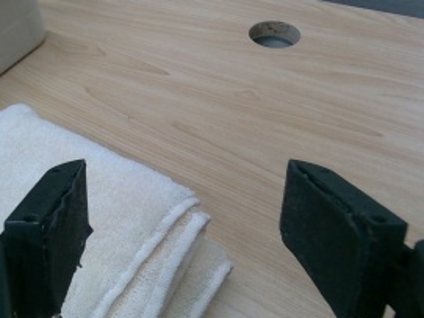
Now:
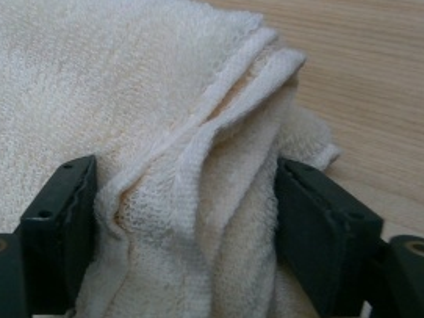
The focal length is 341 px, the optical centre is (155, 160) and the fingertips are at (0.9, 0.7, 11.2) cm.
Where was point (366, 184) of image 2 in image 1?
[239, 292]
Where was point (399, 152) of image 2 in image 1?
[258, 275]
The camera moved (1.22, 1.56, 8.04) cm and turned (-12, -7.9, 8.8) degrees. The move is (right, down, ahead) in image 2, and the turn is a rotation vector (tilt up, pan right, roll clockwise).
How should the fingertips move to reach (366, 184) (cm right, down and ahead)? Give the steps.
Same point in image 1: (239, 292)
Lens distortion: small
With the camera's turn undone = (239, 292) rotated by (12, 7.9, -8.8) degrees = (299, 202)
Shift in x = 299 − 366 = -67 px
Pixels from centre = 299 − 155 = 144 px
Depth = (focal length × move right − pixels from centre × move ahead) ÷ shift = (341 × 1.22 − 144 × 8.04) ÷ (-67) = (416.02 − 1157.76) ÷ (-67) = -741.74 ÷ (-67) = 11.1 cm
Right of the camera = (x − centre x) × depth ÷ focal length = (366 − 155) × 11.1 ÷ 341 = 6.9 cm
Down from the camera = (y − centre y) × depth ÷ focal length = (184 − 160) × 11.1 ÷ 341 = 0.8 cm
Offset = (right, down, depth) − fingertips = (6.9, 0.8, 11.1) − (0.9, 0.7, 11.2) = (6.0, 0.1, -0.1) cm
Between the fingers? no
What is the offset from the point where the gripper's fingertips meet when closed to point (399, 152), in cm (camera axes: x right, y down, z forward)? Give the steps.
Same point in image 1: (258, 275)
Lens distortion: small
With the camera's turn undone = (258, 275) rotated by (12, 7.9, -8.8) degrees = (318, 183)
Shift in x = 318 − 399 = -81 px
Pixels from centre = 318 − 155 = 163 px
Depth = (focal length × move right − pixels from centre × move ahead) ÷ shift = (341 × 1.22 − 163 × 8.04) ÷ (-81) = (416.02 − 1310.52) ÷ (-81) = -894.5 ÷ (-81) = 11.0 cm
Right of the camera = (x − centre x) × depth ÷ focal length = (399 − 155) × 11.0 ÷ 341 = 7.9 cm
Down from the camera = (y − centre y) × depth ÷ focal length = (152 − 160) × 11.0 ÷ 341 = -0.3 cm
Offset = (right, down, depth) − fingertips = (7.9, -0.3, 11.0) − (0.9, 0.7, 11.2) = (7.0, -1.0, -0.2) cm
Between the fingers? no
